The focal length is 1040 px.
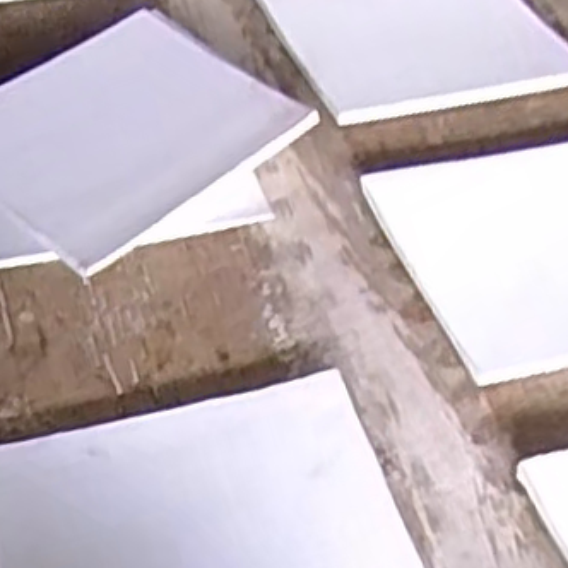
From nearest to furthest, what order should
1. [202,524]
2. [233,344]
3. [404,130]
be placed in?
[202,524], [233,344], [404,130]

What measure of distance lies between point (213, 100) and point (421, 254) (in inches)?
8.97

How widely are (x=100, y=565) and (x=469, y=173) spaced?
473mm

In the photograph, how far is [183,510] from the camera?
68.9cm

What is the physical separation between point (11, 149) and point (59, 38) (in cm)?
20.9

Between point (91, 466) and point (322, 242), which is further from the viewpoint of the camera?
point (322, 242)

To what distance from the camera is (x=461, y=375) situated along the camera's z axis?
2.633ft

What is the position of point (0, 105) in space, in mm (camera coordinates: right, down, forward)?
(-245, -155, 873)

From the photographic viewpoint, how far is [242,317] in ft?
2.68

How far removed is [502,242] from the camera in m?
0.89

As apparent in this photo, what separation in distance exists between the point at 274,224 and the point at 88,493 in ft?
0.96

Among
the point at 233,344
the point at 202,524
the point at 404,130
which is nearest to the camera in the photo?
the point at 202,524

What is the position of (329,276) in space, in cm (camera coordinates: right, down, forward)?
(3.6, -0.6, 85.2)

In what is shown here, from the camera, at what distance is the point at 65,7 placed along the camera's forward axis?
102.8 centimetres

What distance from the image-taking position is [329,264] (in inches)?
33.82

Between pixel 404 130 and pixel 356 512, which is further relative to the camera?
pixel 404 130

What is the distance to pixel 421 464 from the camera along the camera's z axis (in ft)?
2.47

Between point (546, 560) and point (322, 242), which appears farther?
point (322, 242)

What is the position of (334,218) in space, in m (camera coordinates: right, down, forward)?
(0.042, -0.056, 0.893)

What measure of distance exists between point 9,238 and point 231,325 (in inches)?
7.44

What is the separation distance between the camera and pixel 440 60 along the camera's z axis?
3.481ft

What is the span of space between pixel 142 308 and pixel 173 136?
16.5cm

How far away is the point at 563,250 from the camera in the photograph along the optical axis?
2.917 ft
